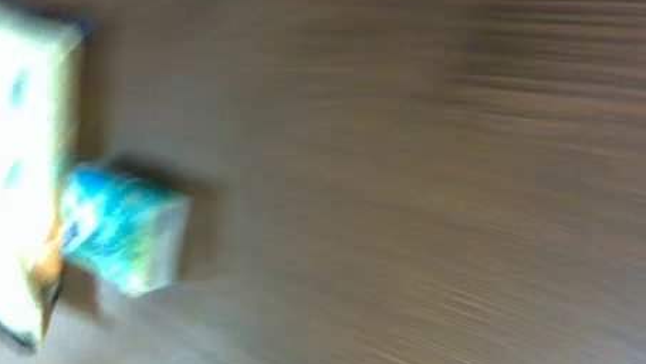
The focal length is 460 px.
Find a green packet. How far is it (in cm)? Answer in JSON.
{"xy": [125, 213], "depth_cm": 24.5}
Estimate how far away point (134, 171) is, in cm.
27.1
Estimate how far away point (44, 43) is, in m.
0.27
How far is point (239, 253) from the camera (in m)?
0.24
